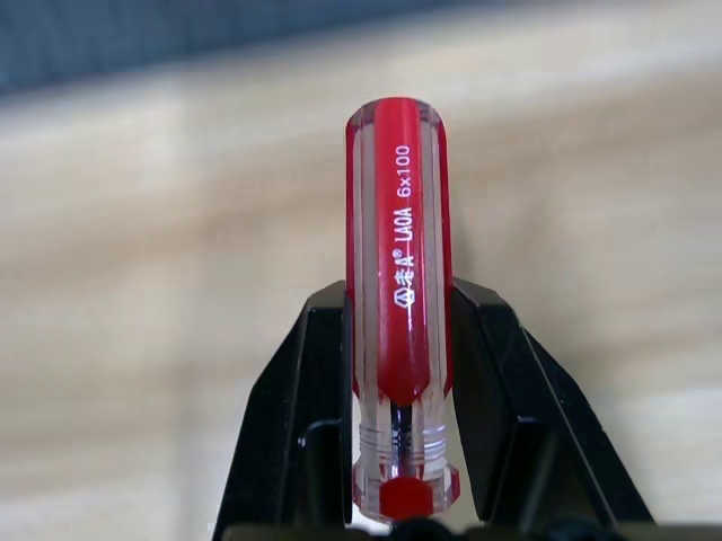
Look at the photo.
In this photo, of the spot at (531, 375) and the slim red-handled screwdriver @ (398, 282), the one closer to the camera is the spot at (531, 375).
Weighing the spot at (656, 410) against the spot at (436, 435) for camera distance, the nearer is the spot at (436, 435).
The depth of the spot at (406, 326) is 8.5 cm.
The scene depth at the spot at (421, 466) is 8.3 cm.
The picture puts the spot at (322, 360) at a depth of 7.1 cm.
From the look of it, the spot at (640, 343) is 13.1 cm from the camera.
